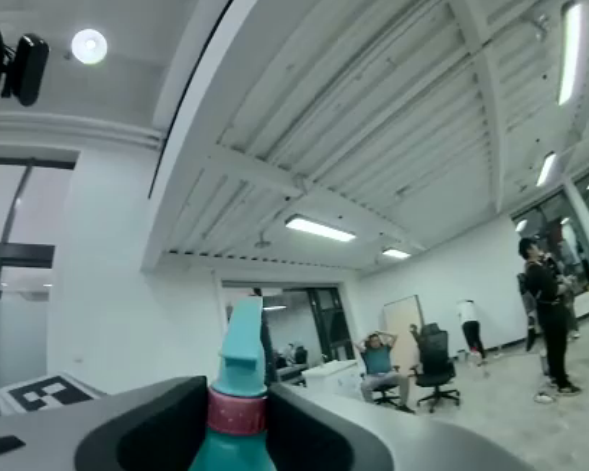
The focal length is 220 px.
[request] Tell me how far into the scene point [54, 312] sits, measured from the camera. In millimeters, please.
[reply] 1376 millimeters
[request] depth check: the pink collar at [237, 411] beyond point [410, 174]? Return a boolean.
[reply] False
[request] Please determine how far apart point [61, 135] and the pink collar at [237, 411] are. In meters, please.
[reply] 4.241 meters
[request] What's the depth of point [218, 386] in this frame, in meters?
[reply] 0.078 meters
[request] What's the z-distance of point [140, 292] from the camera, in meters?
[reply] 2.195 meters
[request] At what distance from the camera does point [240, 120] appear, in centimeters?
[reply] 154.8 centimeters
